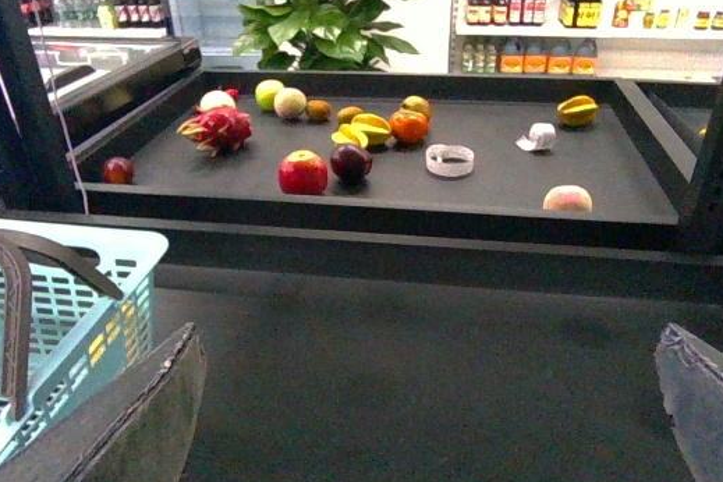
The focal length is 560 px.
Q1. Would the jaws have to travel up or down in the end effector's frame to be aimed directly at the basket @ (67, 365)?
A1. down

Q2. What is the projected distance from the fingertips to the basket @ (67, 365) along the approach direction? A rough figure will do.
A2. roughly 23 centimetres

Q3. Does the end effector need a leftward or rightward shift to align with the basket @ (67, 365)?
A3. left

